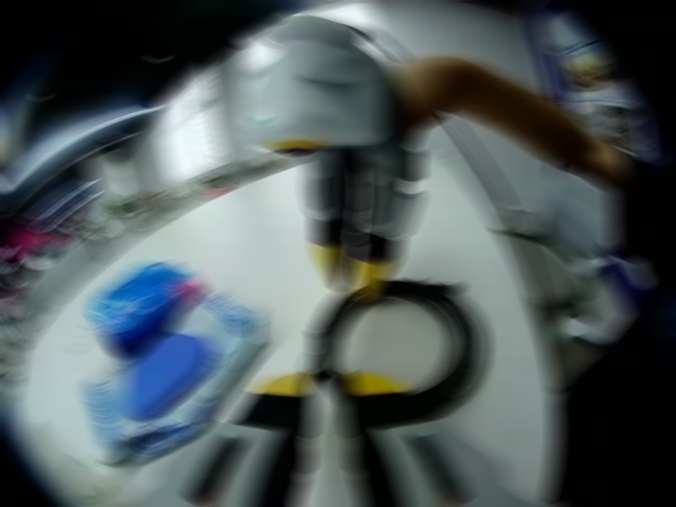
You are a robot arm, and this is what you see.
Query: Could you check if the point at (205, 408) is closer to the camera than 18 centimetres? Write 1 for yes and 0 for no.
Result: 1
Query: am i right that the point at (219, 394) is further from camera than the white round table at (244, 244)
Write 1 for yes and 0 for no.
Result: 0
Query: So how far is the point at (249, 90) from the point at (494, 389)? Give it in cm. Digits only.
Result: 304.0
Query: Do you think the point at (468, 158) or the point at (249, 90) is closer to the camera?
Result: point at (468, 158)
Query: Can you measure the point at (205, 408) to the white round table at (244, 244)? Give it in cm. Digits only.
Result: 29.9
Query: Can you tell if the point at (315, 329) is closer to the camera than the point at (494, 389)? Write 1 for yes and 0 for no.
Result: 0
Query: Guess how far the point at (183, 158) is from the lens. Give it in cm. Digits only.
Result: 290.8
